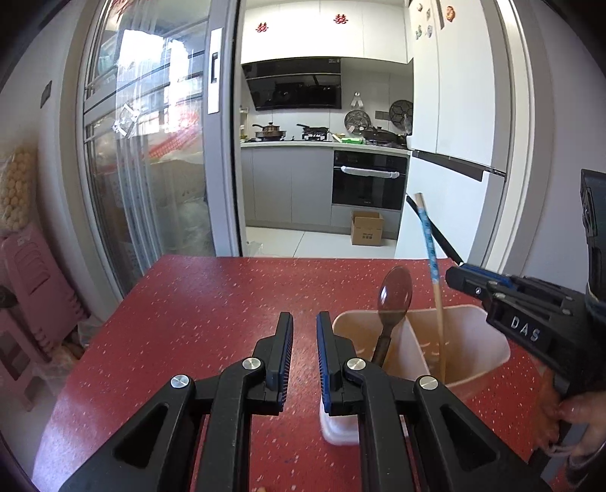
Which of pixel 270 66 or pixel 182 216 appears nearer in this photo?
pixel 182 216

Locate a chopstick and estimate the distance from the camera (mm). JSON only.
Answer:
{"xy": [430, 242], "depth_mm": 183}

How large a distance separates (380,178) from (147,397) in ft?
6.144

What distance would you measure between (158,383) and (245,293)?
221mm

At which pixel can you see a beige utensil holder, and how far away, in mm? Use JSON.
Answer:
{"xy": [487, 363], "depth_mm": 149}

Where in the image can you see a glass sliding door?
(152, 151)

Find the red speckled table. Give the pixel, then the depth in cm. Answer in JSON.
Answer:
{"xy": [197, 303], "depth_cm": 37.5}

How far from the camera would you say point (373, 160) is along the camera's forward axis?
1.647 metres

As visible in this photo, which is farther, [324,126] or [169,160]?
[324,126]

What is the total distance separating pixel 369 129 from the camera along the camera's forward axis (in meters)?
1.595

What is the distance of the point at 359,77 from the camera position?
1.682m

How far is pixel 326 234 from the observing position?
78.28 inches

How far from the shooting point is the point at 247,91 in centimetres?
189.1

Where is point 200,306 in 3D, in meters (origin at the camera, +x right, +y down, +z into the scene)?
(-0.181, 0.083, 0.369)

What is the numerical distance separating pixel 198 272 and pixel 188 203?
11.43 inches

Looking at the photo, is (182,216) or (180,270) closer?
(180,270)

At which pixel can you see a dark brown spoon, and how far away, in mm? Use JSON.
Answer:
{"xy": [396, 293], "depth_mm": 174}

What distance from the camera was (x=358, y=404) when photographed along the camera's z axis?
0.065 m

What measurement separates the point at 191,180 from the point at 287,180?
1.339 meters

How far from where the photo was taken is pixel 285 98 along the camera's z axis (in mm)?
1886

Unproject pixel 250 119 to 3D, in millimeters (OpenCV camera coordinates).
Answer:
(-563, -1431, 2058)

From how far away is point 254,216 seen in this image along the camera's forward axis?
2.064 metres
